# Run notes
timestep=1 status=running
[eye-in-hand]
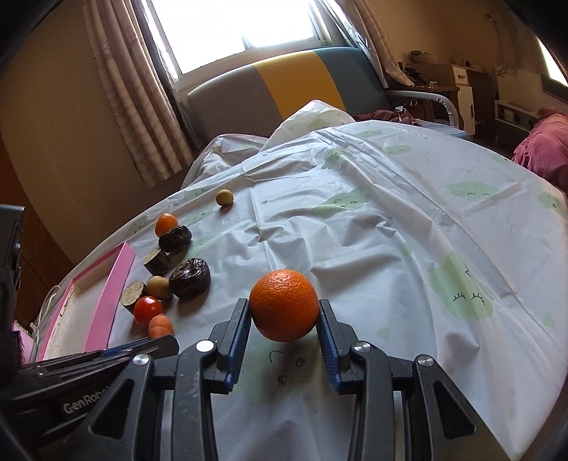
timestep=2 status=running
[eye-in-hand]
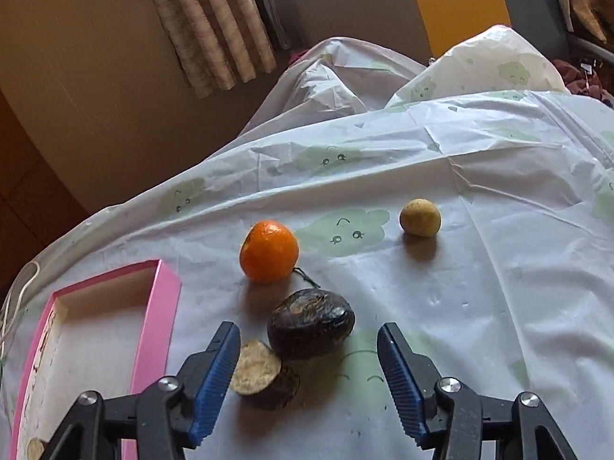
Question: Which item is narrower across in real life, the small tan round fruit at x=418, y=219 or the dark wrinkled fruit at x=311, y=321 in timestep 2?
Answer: The small tan round fruit.

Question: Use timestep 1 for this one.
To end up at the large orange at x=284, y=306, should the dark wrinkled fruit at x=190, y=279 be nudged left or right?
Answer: Right.

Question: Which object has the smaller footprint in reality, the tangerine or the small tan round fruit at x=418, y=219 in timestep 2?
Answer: The small tan round fruit.

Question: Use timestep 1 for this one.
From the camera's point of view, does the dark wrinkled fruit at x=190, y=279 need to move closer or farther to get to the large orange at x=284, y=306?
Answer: Closer.

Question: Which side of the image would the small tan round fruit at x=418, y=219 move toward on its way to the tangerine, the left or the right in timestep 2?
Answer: Left.

